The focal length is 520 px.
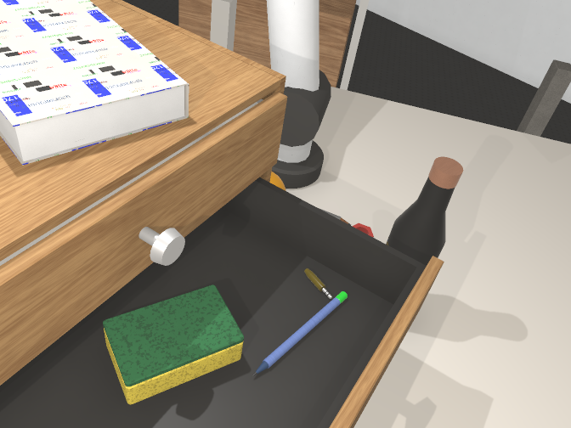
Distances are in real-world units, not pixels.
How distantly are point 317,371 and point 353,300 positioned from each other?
0.309 feet

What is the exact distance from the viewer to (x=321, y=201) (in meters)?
0.798

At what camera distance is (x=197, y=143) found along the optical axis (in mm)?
409

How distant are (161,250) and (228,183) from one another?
116 millimetres

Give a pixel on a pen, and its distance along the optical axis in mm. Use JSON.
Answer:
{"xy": [301, 333], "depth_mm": 485}

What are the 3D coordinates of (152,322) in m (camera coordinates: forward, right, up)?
(0.443, -0.110, -0.090)

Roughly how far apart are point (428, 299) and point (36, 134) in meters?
0.513

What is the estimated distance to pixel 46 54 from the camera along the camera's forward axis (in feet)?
1.291

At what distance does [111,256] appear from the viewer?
366mm

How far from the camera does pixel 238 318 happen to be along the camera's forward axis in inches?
19.58

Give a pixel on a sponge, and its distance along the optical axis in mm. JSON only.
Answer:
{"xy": [172, 342], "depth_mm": 431}

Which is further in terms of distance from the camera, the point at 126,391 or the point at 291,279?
the point at 291,279

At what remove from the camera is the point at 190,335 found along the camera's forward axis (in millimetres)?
438

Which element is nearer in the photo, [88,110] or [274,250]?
[88,110]

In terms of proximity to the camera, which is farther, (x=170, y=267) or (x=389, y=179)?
(x=389, y=179)

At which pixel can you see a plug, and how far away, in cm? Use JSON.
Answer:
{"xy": [317, 282], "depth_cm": 53.4}

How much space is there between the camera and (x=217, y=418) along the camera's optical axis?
0.424 metres

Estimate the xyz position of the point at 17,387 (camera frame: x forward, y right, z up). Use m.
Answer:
(0.424, -0.209, -0.136)

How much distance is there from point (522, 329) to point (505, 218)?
8.91 inches

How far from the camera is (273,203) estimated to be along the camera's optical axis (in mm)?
555
